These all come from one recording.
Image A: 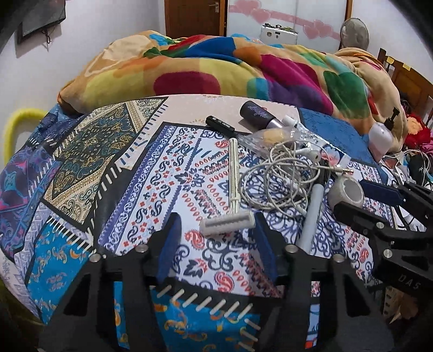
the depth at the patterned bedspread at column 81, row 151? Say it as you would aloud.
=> One hundred eighty-four millimetres.
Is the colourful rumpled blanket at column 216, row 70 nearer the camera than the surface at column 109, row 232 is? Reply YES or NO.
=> NO.
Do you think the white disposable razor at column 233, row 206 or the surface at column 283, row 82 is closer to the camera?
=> The white disposable razor at column 233, row 206.
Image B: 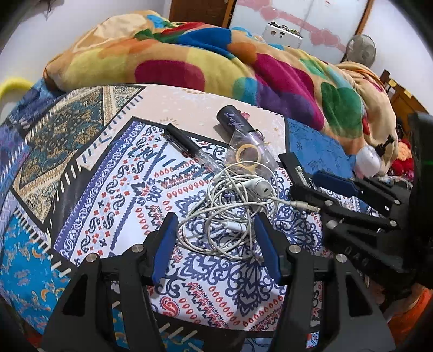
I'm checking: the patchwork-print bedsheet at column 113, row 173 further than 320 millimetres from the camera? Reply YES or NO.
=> NO.
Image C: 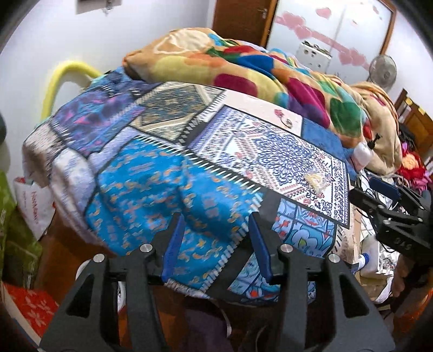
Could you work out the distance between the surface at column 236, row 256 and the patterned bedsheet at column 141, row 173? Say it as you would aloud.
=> One hundred ninety-two millimetres.
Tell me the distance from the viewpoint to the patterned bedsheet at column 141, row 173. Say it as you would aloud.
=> Two hundred thirty-four millimetres.
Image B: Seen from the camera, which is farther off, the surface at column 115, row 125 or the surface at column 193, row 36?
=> The surface at column 193, row 36.
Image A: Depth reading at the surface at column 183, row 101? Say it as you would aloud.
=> Two hundred forty millimetres.
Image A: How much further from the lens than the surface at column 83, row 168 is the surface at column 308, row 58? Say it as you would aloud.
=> One hundred thirty-four millimetres.
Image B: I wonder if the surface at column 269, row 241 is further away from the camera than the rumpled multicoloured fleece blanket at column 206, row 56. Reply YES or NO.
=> NO.
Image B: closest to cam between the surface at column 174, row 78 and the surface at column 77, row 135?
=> The surface at column 77, row 135.
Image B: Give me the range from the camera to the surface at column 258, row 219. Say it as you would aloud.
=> One hundred seven millimetres.
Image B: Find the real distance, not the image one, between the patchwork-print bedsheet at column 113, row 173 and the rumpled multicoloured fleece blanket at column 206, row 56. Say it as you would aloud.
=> Two hundred sixty-two millimetres.
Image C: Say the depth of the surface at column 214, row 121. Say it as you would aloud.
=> Three hundred twenty-two millimetres.
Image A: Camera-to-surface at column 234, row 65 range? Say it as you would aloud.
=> Two hundred ninety-four millimetres.
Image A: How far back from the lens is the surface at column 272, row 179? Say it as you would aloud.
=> One hundred fifty-three millimetres.
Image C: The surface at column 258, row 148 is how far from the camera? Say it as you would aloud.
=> Two hundred ninety-two millimetres.
